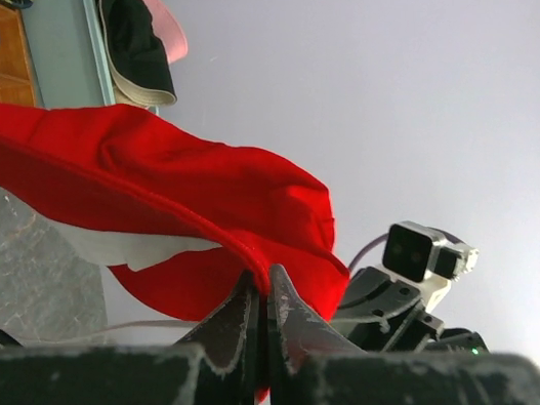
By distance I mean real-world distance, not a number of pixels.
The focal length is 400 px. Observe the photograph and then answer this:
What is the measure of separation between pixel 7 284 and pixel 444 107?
2.577ft

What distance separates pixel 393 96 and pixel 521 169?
0.953 ft

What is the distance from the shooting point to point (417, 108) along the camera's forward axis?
0.782 metres

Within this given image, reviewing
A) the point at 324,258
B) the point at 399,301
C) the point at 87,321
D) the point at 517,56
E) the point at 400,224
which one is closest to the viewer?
the point at 324,258

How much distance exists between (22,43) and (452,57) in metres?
0.723

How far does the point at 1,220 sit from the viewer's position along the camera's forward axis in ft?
1.661

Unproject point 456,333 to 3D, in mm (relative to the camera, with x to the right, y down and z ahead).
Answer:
(163, 114, 342)

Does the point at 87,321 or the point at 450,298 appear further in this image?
the point at 450,298

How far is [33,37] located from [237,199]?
498 mm

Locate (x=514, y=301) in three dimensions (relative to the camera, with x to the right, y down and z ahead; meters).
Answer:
(0.498, 0.202, 0.799)

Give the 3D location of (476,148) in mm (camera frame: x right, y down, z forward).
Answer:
(406, -106, 784)

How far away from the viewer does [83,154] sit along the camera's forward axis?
0.180m

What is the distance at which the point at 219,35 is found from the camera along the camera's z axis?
0.779 meters

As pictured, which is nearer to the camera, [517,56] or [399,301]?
[399,301]

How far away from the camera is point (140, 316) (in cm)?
80.1

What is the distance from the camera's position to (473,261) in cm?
32.7

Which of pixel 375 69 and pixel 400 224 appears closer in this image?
pixel 400 224

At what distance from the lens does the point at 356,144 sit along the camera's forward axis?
31.00 inches

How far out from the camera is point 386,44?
0.777 m

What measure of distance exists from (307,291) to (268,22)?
71.3 centimetres

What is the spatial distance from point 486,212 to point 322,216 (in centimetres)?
71.2

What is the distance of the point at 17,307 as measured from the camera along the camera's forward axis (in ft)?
1.695

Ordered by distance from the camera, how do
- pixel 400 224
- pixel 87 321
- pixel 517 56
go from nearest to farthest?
pixel 400 224
pixel 87 321
pixel 517 56
